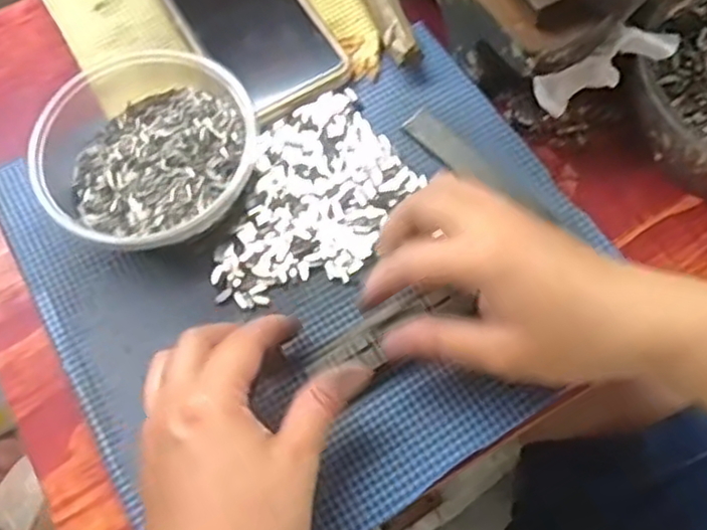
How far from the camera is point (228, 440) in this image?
287mm

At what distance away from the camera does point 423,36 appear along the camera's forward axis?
43.6 cm

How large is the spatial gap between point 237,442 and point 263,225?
134 mm

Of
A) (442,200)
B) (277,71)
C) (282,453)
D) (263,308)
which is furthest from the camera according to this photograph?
(277,71)

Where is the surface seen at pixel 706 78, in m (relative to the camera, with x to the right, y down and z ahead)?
(0.192, -0.101, 0.388)

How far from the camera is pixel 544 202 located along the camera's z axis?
0.392 meters

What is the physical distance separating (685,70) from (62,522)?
39.9 centimetres

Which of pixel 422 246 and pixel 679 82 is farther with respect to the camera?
pixel 679 82

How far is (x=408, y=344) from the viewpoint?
32.8 centimetres

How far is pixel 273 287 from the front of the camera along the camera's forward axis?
1.240 ft

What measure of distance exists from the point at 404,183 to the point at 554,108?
94 millimetres

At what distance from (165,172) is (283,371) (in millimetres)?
123

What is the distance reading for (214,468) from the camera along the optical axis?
0.926ft

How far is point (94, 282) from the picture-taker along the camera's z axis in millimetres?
388

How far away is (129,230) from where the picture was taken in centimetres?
37.2

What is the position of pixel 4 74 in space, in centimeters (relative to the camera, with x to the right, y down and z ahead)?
(-22.0, -12.0, 45.3)

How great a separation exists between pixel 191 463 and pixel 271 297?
0.115 m

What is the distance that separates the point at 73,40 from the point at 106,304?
0.609 feet

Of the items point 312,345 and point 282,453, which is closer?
point 282,453

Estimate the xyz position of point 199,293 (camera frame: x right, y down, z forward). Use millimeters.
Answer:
(-81, 15, 382)

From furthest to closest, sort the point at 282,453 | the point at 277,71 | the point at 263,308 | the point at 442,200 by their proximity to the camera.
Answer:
the point at 277,71
the point at 263,308
the point at 442,200
the point at 282,453

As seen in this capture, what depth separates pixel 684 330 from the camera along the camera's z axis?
1.002 feet
